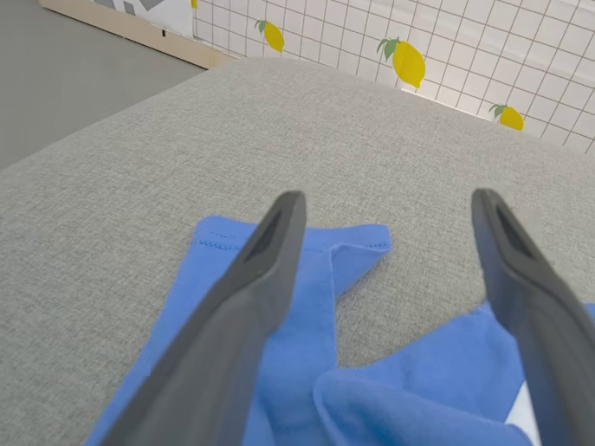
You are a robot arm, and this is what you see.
How far away does pixel [418, 326] sit from the point where this was shot? Use a full sentence.
From the lens, pixel [418, 326] is about 0.207m away.

Find the depth of pixel [589, 371]. Use a full sentence.
Measured from the camera, pixel [589, 371] is 0.057m away.

Which of the two, pixel [353, 371] or pixel [217, 377], is further from the camera? Use a full sentence.
Measured from the camera, the farther of pixel [353, 371] and pixel [217, 377] is pixel [353, 371].

In this picture, how far from the camera is pixel [30, 22]? Use a full sentence.
The depth of pixel [30, 22] is 1.224m.

Depth reading at pixel [162, 151]? Use a full sentence.
Pixel [162, 151] lies at roughly 0.302m from the camera.

